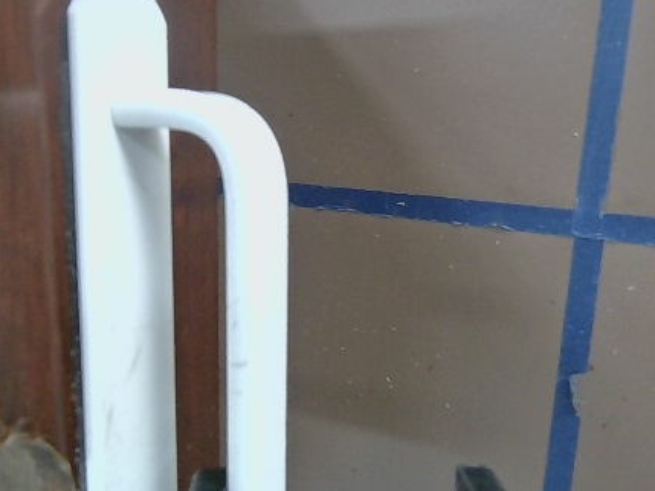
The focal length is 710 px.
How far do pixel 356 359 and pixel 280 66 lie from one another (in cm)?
12.5

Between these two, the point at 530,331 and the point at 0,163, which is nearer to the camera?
the point at 0,163

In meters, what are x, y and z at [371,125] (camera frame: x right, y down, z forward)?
(0.017, -0.047, 0.280)

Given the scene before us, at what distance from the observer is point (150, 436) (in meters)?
0.145

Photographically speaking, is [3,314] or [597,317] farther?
[597,317]

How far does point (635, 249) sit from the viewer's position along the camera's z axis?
24.8cm

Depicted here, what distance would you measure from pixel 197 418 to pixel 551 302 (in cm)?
14.7

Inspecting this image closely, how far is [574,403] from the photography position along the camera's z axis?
262mm

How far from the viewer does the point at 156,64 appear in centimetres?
13.8

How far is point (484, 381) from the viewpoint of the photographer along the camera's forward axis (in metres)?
0.275

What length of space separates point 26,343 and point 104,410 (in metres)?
0.022

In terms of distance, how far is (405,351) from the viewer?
0.938ft

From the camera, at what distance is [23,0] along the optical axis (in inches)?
4.56

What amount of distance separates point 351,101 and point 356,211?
44mm

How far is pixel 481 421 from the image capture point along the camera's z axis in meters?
0.277

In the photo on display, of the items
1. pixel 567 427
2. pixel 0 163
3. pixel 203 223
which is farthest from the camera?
pixel 567 427

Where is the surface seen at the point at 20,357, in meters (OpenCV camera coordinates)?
(-0.054, 0.020, 0.122)

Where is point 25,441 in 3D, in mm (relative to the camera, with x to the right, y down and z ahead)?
(-54, 35, 125)

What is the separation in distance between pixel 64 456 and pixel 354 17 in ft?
0.666

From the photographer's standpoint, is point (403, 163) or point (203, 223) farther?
point (403, 163)

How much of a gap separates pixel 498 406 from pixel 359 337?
0.060 metres

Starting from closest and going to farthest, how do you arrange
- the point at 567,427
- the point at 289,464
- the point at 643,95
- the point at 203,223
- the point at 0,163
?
the point at 0,163, the point at 203,223, the point at 643,95, the point at 567,427, the point at 289,464

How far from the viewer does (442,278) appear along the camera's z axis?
276 mm
